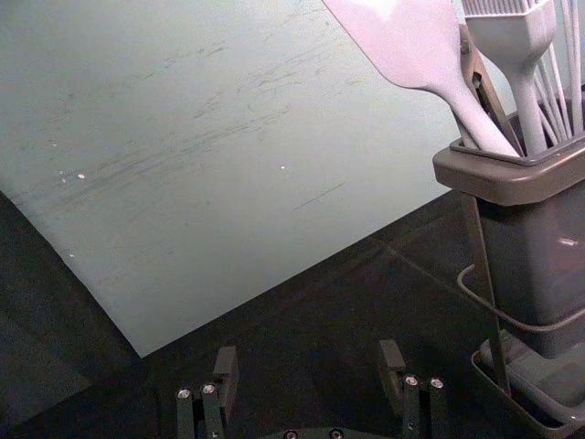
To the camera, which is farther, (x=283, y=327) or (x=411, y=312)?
(x=283, y=327)

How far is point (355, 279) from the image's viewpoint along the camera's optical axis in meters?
0.425

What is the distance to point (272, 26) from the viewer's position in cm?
63.6

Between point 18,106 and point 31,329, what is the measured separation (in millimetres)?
352

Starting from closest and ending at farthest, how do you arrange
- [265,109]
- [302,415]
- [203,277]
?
[302,415]
[265,109]
[203,277]

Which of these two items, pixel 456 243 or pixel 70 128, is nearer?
pixel 456 243

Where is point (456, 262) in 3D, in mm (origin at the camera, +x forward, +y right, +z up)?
(393, 178, -54)

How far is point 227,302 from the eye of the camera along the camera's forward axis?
0.771m

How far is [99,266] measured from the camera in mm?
664

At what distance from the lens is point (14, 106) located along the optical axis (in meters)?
0.552

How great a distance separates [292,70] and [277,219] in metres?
0.292

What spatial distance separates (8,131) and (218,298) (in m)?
0.469

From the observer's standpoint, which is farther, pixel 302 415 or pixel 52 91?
pixel 52 91

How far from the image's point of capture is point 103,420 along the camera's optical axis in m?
0.381

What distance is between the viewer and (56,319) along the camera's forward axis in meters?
0.594

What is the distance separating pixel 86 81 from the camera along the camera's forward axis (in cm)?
57.2

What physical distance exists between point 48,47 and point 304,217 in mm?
526

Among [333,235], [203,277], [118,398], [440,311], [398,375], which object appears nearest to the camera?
[398,375]

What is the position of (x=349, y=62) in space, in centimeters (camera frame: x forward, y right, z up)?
(70.1, 10.9, 29.5)

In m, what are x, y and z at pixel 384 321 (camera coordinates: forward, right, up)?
(0.369, 0.093, -0.110)

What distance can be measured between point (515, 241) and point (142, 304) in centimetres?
67.8

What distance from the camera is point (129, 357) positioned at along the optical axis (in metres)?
0.694

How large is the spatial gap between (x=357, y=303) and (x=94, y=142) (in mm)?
505
